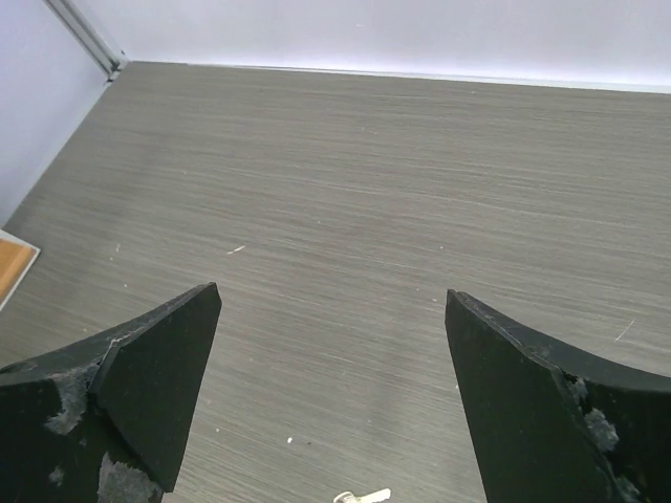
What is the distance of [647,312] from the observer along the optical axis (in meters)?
0.388

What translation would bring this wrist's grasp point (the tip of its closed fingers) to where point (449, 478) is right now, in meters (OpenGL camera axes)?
(0.102, -0.184, -0.212)

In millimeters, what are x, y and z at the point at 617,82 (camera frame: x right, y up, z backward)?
(359, 216, -520)

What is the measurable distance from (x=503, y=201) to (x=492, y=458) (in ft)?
1.364

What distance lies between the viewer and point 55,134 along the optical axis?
754 millimetres

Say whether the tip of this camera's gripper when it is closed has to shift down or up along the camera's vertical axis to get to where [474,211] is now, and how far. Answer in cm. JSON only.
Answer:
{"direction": "up", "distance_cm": 6.5}

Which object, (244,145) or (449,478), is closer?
(449,478)

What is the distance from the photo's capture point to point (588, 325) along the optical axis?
394 millimetres

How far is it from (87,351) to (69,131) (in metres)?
0.819

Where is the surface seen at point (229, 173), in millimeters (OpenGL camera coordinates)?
(-157, 113, -595)

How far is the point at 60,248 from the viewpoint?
1.974ft

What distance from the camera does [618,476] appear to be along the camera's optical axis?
6.3 centimetres

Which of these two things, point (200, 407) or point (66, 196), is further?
point (66, 196)

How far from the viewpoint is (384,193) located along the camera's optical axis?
0.518m

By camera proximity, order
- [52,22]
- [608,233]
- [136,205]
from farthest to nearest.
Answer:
[52,22] → [136,205] → [608,233]

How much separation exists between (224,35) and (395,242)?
481mm

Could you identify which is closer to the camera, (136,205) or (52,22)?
(136,205)

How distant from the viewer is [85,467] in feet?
0.242

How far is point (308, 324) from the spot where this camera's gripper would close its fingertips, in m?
0.317

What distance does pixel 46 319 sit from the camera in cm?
54.6

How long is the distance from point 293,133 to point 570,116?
1.214 feet

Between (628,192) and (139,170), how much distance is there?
664 millimetres

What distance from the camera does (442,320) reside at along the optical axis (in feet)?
1.403

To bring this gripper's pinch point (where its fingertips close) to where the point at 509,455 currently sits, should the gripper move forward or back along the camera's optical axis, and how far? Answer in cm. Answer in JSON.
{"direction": "back", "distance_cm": 5.4}

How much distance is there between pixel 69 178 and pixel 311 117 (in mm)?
418

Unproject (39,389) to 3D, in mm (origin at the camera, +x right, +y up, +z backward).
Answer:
(-45, -21, -61)

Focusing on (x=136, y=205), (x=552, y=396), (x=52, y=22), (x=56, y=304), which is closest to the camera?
(x=552, y=396)
